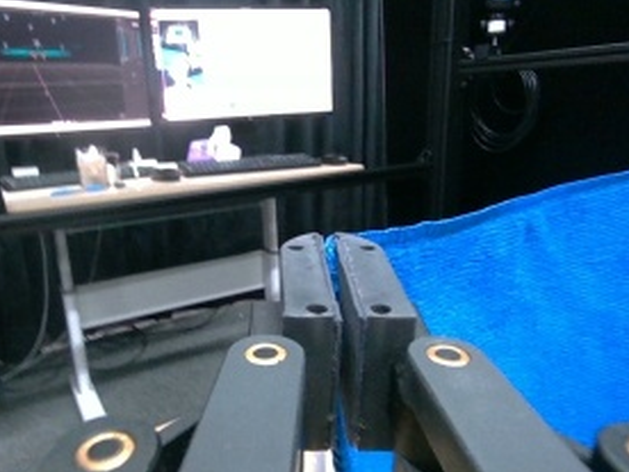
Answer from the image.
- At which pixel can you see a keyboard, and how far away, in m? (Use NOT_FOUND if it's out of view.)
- x=263, y=165, 1.5 m
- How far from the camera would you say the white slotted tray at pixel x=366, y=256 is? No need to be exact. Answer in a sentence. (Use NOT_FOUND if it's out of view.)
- NOT_FOUND
